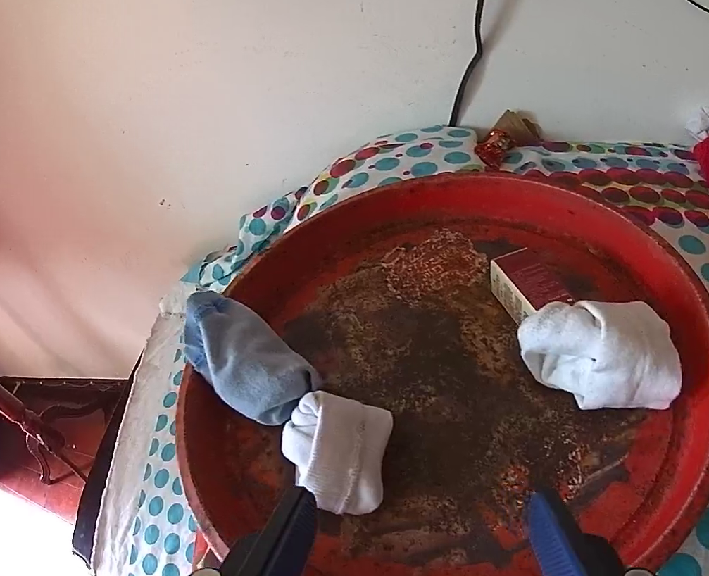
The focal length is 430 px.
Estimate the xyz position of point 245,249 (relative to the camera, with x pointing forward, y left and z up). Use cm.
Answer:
(58.5, 15.0, 5.6)

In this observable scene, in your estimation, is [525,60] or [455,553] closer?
[455,553]

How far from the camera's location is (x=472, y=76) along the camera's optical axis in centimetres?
40.8

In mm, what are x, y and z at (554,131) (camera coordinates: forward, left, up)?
(422, -210, 184)

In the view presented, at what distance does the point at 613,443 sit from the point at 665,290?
0.366ft

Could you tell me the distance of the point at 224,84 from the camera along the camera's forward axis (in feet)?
1.56

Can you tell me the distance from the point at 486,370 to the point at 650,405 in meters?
0.10

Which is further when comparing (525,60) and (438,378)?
(525,60)

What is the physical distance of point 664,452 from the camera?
16.8 centimetres

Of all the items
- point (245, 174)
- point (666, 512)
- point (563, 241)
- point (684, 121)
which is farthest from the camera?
point (245, 174)

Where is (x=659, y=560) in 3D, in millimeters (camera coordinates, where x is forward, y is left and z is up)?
(108, -114, -98)

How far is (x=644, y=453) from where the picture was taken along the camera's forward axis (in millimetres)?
173

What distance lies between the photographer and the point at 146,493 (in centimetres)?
42.8

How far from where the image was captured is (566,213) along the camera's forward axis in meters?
0.30

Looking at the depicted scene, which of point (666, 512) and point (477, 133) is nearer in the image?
point (666, 512)

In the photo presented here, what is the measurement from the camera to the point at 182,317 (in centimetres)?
63.5

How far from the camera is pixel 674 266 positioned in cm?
21.2

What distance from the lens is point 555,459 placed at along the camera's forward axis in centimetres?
18.9

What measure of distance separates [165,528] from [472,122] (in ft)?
1.82

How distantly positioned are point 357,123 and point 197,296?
316 mm

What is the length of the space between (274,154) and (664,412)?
1.660 feet

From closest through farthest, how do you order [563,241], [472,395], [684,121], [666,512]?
[666,512]
[472,395]
[563,241]
[684,121]
